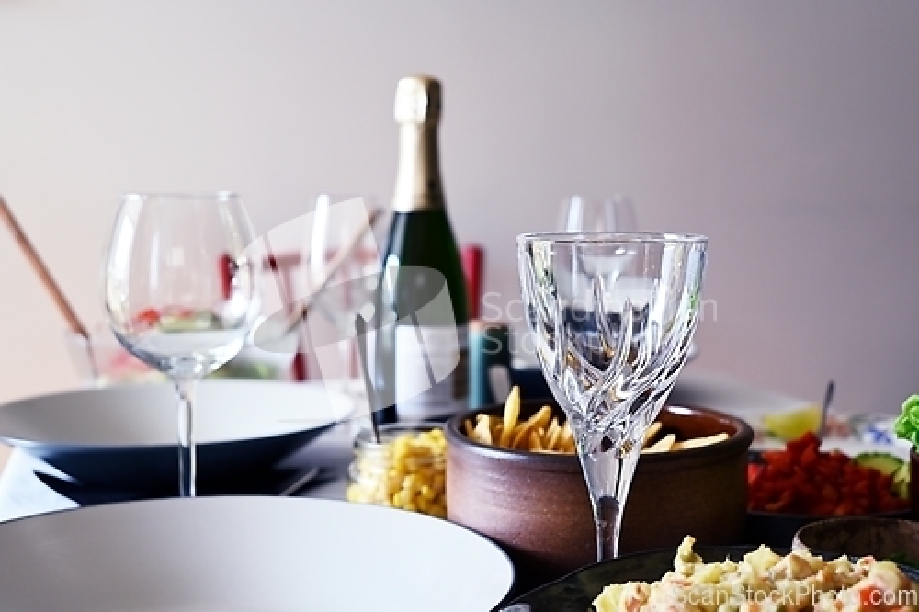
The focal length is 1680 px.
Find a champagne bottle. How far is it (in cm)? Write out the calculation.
Position in the image: (421, 271)
Endpoints: (414, 76), (429, 418)
Span in pixels = √((429 − 414)² + (418 − 76)²) = 342 px
Actual span ≈ 31.2 cm
Depth = focal length × actual span / span in pixels = 1680 × 31.2 / 342 = 153.3 cm
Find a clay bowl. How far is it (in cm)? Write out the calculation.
Position in the image: (563, 500)
Endpoints: (449, 504), (743, 486)
Span in pixels = √((743 − 449)² + (504 − 486)²) = 295 px
Actual span ≈ 16.2 cm
Depth = focal length × actual span / span in pixels = 1680 × 16.2 / 295 = 92.3 cm
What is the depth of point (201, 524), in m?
1.02
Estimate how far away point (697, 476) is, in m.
0.92
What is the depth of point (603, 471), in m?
0.87
